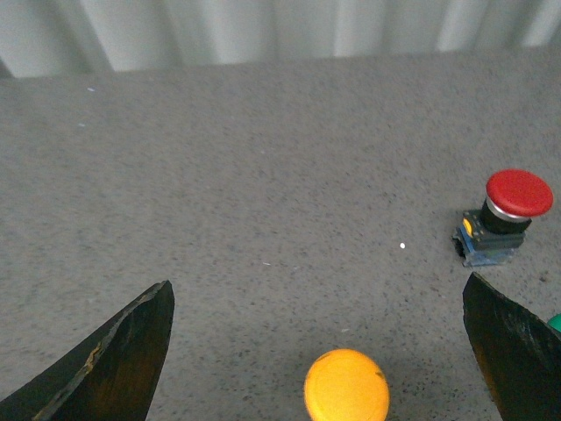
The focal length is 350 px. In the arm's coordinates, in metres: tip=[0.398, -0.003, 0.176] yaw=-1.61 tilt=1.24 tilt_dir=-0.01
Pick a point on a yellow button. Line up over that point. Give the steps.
Yellow button: at (345, 388)
Where the gripper would land: (309, 373)
Offset right in the image ≈ 0.016 m
Offset up in the image ≈ -0.006 m
Image right, in the arm's axes = (cos(yaw), sin(yaw)) = (cos(-1.61), sin(-1.61)) = (-0.039, -0.999)
Image up, in the arm's axes = (-sin(yaw), cos(yaw)) = (0.999, -0.039)
Move = offset right · image right + offset up · image up = 0.016 · (-0.039, -0.999) + (-0.006) · (0.999, -0.039) = (-0.007, -0.016) m
New position = tip + move = (0.398, -0.003) + (-0.007, -0.016) = (0.391, -0.019) m
Length of the move = √((-0.007)² + (-0.016)²) = 0.017 m
Lined up already (within 0.02 m)? 0.017 < 0.02, so yes
